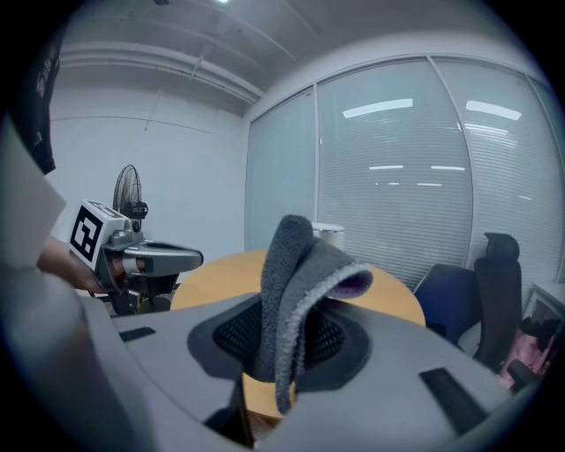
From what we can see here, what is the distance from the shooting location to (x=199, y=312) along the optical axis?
62mm

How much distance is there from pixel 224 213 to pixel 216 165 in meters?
0.66

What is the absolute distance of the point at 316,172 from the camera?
1.04 metres

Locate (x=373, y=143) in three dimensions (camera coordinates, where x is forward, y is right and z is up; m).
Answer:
(0.722, 0.619, 0.554)

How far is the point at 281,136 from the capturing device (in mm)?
1293

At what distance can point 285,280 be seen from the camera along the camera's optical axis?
0.08 metres

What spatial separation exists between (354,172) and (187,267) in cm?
103.0

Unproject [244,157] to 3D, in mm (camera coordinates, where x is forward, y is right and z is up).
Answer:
(1738, -544, 953)

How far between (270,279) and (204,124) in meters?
2.20

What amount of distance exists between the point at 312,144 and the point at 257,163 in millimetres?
797

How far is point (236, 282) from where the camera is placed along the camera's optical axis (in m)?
0.50

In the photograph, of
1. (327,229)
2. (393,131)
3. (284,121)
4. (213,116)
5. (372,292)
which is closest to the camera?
(327,229)

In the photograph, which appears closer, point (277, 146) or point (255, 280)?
point (255, 280)

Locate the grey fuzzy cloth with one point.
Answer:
[295,282]

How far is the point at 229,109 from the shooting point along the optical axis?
158.7cm

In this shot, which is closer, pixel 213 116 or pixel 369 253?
pixel 369 253

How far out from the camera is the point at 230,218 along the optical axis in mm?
1793

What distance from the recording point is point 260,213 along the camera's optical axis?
1559 millimetres
